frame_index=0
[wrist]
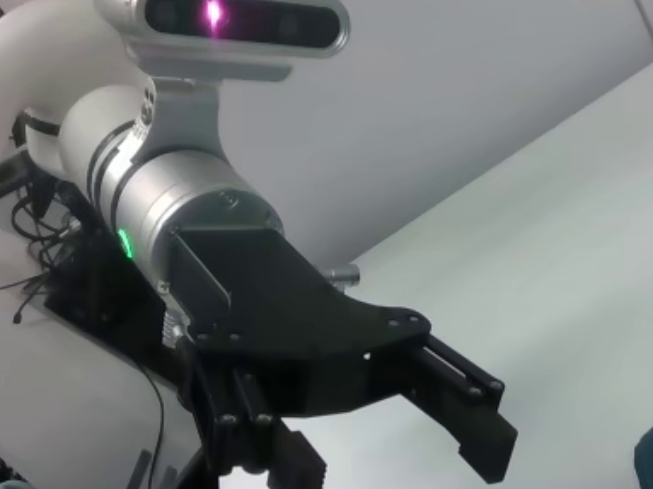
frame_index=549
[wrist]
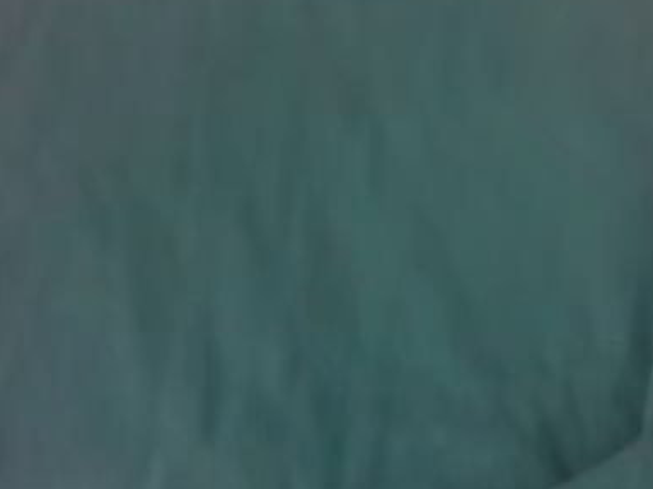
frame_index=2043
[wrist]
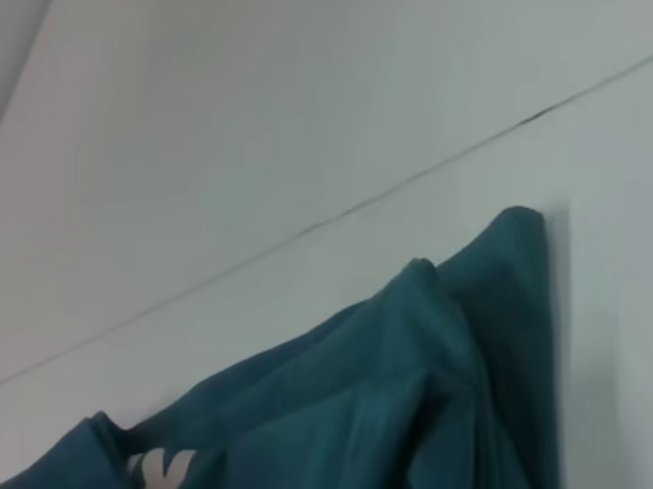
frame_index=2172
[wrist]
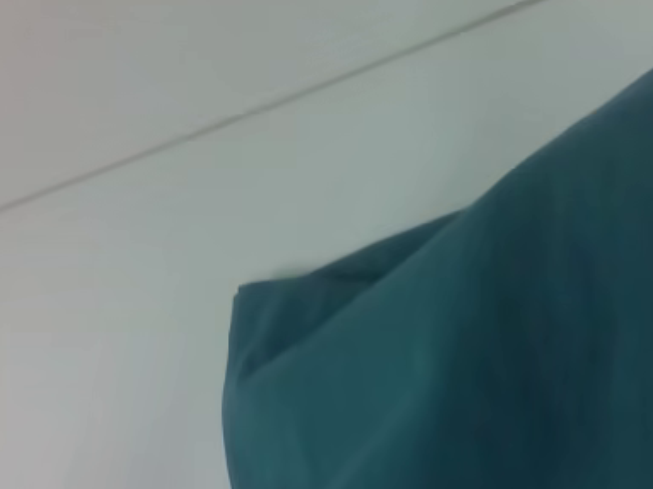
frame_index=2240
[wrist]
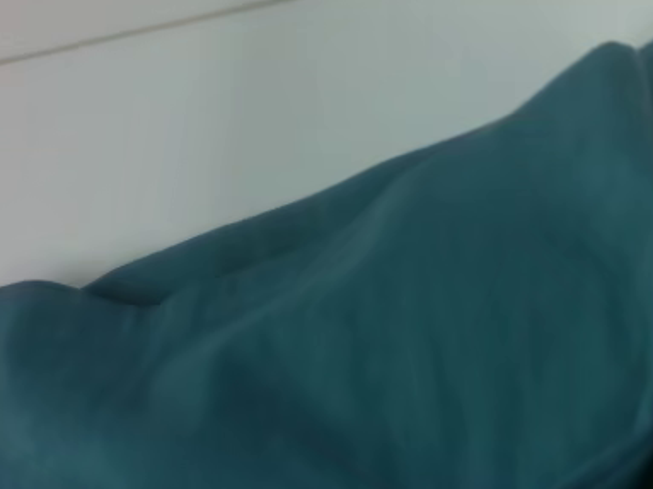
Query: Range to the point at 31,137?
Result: 405 millimetres.
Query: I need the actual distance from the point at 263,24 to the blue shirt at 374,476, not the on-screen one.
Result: 170 millimetres.
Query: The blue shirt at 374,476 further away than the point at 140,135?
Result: No.
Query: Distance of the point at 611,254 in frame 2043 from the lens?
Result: 347 millimetres.
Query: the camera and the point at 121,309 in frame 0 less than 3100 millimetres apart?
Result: Yes.
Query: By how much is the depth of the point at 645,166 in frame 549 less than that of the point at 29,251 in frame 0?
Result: 1440 millimetres.
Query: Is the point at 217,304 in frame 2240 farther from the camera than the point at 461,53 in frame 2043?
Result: No.
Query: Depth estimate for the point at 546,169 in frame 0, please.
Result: 727 millimetres.
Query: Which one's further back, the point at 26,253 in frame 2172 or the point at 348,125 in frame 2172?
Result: The point at 26,253 in frame 2172.
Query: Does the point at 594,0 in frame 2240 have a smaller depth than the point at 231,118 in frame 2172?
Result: Yes.
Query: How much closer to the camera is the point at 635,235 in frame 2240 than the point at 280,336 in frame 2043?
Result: 241 millimetres.
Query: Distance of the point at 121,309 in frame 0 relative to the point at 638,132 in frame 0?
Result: 1138 millimetres.
